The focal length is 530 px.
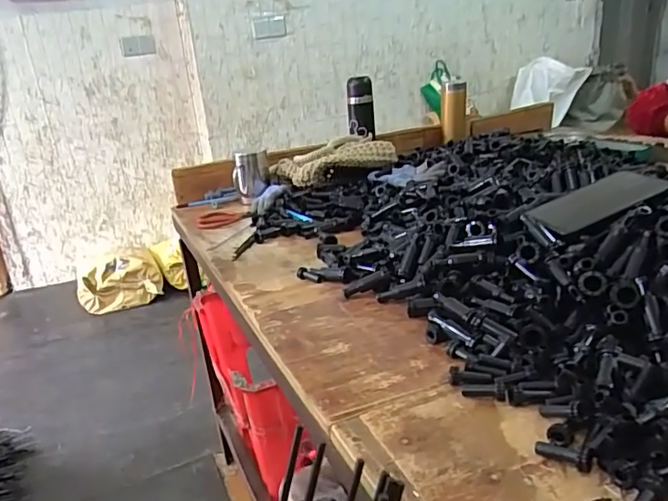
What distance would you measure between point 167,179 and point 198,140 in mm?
255

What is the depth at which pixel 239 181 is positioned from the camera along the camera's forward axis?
1.164 m

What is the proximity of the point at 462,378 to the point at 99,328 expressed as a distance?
79.54 inches

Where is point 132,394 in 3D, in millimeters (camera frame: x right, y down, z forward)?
(-661, 474, 1691)

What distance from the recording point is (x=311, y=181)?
108.9cm

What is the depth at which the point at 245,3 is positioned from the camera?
248.7 centimetres

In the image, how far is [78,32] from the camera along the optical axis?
2.414 meters

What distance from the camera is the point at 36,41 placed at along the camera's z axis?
2250mm

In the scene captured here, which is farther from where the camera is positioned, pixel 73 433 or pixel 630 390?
pixel 73 433

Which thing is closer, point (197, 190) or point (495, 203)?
point (495, 203)

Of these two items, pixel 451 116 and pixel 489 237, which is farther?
pixel 451 116

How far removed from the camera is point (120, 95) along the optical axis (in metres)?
2.547

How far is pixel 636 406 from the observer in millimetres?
436

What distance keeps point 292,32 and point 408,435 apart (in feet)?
7.852

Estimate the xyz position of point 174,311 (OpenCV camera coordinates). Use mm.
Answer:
(-678, 260, 2208)

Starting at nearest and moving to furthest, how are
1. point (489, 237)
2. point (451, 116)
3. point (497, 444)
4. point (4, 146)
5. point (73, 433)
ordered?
point (497, 444) → point (489, 237) → point (451, 116) → point (73, 433) → point (4, 146)

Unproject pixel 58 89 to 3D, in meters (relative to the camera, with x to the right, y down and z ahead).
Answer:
(-1.269, -0.742, 2.353)

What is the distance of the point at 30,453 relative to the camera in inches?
57.29

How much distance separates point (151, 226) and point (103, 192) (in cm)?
29.5

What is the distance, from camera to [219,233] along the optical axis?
40.10 inches

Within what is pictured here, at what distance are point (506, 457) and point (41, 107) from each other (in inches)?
101.96

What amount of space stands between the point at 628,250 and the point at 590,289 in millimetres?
73

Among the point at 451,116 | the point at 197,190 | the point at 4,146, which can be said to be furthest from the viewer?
the point at 4,146
